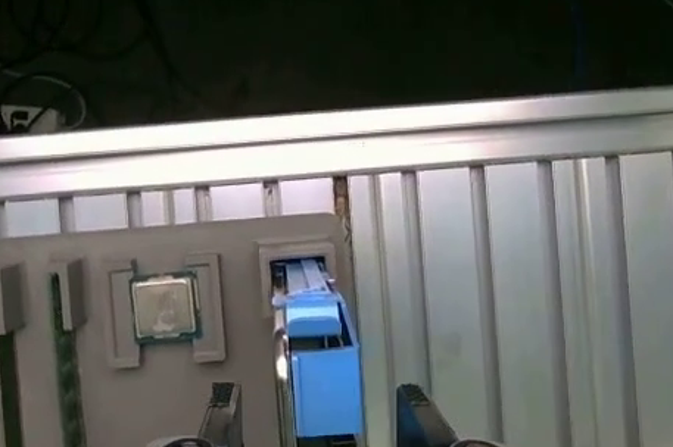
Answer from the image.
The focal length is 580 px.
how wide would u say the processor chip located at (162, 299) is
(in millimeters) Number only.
34
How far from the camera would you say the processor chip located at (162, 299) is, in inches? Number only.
12.4
